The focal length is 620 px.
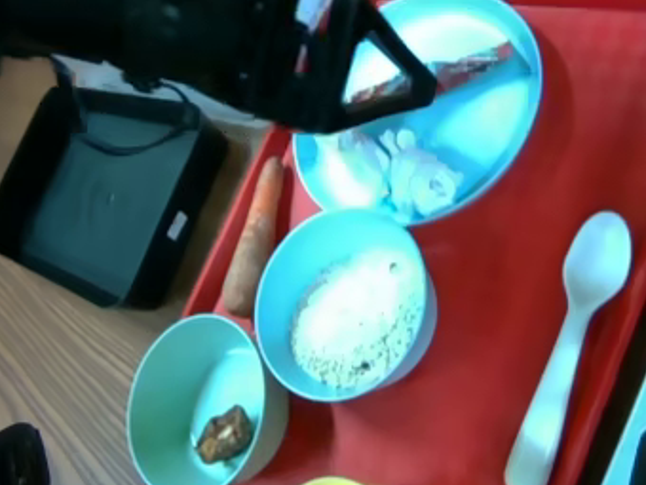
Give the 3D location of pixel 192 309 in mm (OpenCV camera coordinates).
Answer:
(-99, 51, 478)

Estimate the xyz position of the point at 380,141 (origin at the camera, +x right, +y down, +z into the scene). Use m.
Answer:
(0.037, -0.064, 0.392)

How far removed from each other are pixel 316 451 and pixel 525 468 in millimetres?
135

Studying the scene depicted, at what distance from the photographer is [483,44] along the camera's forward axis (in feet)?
1.380

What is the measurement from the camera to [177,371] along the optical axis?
442mm

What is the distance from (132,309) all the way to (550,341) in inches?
12.77

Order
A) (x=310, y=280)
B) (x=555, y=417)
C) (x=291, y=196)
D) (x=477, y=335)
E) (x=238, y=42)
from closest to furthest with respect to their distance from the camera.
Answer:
(x=238, y=42)
(x=555, y=417)
(x=477, y=335)
(x=310, y=280)
(x=291, y=196)

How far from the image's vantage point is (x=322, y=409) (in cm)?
40.4

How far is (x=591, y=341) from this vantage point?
0.325m

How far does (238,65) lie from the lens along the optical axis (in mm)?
281

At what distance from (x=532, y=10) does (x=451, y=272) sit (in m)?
0.191

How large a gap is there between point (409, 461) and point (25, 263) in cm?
45.1

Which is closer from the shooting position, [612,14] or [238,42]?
[238,42]

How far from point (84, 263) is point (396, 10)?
366 millimetres

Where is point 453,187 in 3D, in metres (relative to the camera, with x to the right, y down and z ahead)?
(0.082, -0.035, 0.384)

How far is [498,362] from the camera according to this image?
1.153 feet

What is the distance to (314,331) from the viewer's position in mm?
403

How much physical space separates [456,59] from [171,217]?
0.251m

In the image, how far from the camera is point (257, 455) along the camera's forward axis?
380mm

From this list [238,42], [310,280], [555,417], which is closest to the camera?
[238,42]

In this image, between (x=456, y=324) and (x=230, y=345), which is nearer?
(x=456, y=324)

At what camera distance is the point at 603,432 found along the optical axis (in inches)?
12.08

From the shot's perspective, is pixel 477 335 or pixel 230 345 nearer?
pixel 477 335
